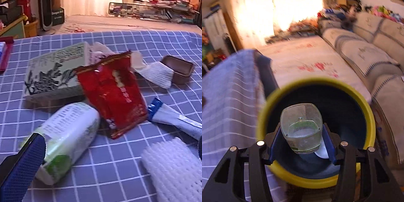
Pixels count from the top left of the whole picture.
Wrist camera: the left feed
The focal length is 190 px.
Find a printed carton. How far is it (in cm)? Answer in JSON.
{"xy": [53, 72], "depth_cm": 27.6}
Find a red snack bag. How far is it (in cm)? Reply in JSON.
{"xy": [112, 93], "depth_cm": 25.3}
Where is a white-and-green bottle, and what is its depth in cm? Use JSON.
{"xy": [66, 136], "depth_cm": 19.4}
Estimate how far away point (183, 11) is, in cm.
242.9
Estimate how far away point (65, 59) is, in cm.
27.7
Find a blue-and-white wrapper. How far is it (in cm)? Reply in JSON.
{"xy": [182, 119], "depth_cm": 25.7}
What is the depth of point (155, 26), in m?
2.229
